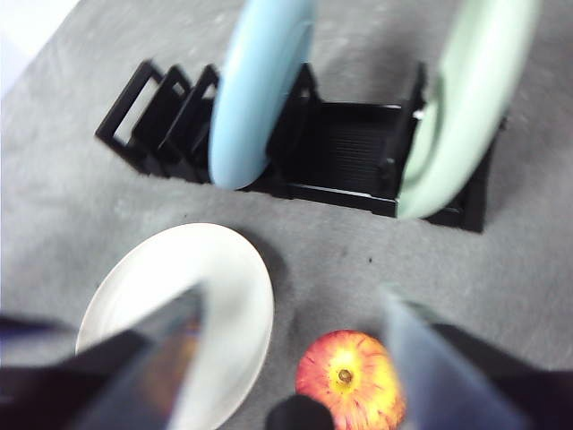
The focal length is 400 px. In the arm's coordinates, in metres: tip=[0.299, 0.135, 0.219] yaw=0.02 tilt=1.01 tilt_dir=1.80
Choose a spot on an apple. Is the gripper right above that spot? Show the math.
Apple: pixel (349, 381)
Where the gripper would land: (364, 386)
Error right in the picture ~ -0.010 m
Error up in the picture ~ 0.004 m
Picture right, in the arm's axes = (cos(yaw), sin(yaw)) = (cos(0.02), sin(0.02)) = (1.000, 0.020)
Picture up, in the arm's axes = (-sin(yaw), cos(yaw)) = (-0.020, 1.000)
Move = error right * picture right + error up * picture up = -0.010 * (1.000, 0.020) + 0.004 * (-0.020, 1.000) = (-0.010, 0.004) m
Target = tip + move = (0.299, 0.135) + (-0.010, 0.004) = (0.289, 0.139) m
Length of the move = sqrt((-0.010)**2 + 0.004**2) = 0.011 m
Lined up (within 0.02 m)? 0.011 < 0.02, so yes
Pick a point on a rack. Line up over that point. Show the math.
Rack: pixel (349, 152)
Where the gripper would land: (364, 386)
Error right in the picture ~ 0.001 m
Error up in the picture ~ 0.229 m
Picture right, in the arm's axes = (cos(yaw), sin(yaw)) = (cos(0.02), sin(0.02)) = (1.000, 0.020)
Picture up, in the arm's axes = (-sin(yaw), cos(yaw)) = (-0.020, 1.000)
Move = error right * picture right + error up * picture up = 0.001 * (1.000, 0.020) + 0.229 * (-0.020, 1.000) = (-0.004, 0.229) m
Target = tip + move = (0.299, 0.135) + (-0.004, 0.229) = (0.295, 0.364) m
Length of the move = sqrt((-0.004)**2 + 0.229**2) = 0.229 m
Lined up before moving (within 0.02 m)? 0.229 >= 0.02, so no
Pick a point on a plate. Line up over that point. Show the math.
Plate: pixel (219, 278)
Where the gripper would land: (364, 386)
Error right in the picture ~ -0.138 m
Error up in the picture ~ 0.115 m
Picture right, in the arm's axes = (cos(yaw), sin(yaw)) = (cos(0.02), sin(0.02)) = (1.000, 0.020)
Picture up, in the arm's axes = (-sin(yaw), cos(yaw)) = (-0.020, 1.000)
Move = error right * picture right + error up * picture up = -0.138 * (1.000, 0.020) + 0.115 * (-0.020, 1.000) = (-0.140, 0.112) m
Target = tip + move = (0.299, 0.135) + (-0.140, 0.112) = (0.159, 0.247) m
Length of the move = sqrt((-0.140)**2 + 0.112**2) = 0.179 m
Lined up before moving (within 0.02 m)? 0.179 >= 0.02, so no
